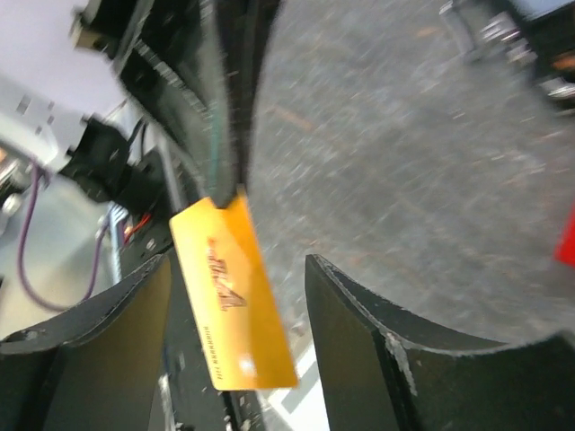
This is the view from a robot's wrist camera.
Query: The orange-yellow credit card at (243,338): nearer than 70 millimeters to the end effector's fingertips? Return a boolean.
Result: true
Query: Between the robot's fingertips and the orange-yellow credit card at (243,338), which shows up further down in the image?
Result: the orange-yellow credit card at (243,338)
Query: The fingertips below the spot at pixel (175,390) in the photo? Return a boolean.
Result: false
